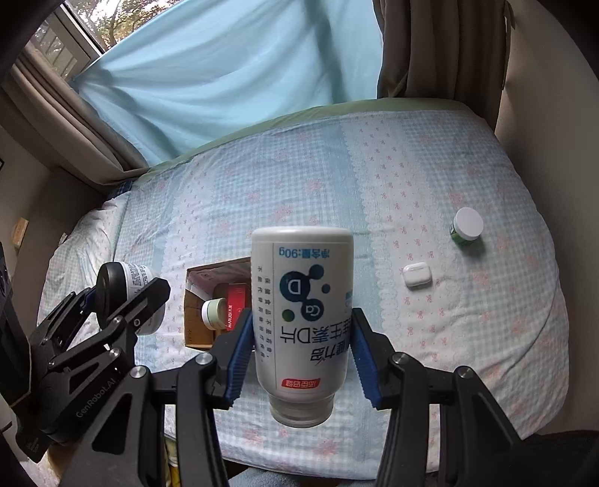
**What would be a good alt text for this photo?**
A robot gripper holds a white bottle upside down above a bed with a small open box and other containers on it.

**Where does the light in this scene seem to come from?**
daylight through the window

**Pick the farther one: point (x=291, y=215) or the white lid at (x=465, y=227).**
point (x=291, y=215)

**Going by depth from the camera, is the white supplement bottle at (x=301, y=311) the nearer one relative to the small white-lidded jar at (x=213, y=313)? (yes/no)**
yes

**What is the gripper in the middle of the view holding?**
an upside-down white supplement bottle

**How far away from the viewer does the checked bedspread at (x=430, y=187) sit, in meters?**
0.468

